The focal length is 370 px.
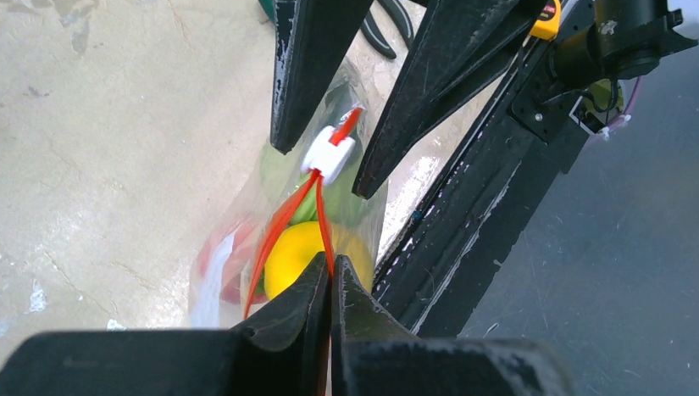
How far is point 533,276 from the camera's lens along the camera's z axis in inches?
17.20

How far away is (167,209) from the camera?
36.0cm

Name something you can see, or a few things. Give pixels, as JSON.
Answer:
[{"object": "white slider", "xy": [329, 154]}, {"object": "orange-red zipper", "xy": [280, 227]}]

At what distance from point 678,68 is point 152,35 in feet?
2.19

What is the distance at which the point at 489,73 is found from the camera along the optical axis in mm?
131

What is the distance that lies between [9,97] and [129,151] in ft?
0.36

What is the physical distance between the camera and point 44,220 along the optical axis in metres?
0.34

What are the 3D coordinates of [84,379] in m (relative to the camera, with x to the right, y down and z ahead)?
(-0.022, 0.015, 0.030)

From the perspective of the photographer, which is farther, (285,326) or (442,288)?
(442,288)

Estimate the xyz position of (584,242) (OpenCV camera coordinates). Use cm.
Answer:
(29.5, 5.5, 45.4)

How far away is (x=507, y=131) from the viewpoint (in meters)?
0.44

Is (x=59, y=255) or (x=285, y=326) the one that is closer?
(x=285, y=326)

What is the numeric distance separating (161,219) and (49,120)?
13.6 cm

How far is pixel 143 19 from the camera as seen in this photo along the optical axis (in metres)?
0.36

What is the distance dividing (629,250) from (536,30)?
1.005ft

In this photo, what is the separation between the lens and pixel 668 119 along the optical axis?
492 mm

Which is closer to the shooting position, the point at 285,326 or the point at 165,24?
the point at 285,326

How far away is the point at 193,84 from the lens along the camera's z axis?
37.1 cm
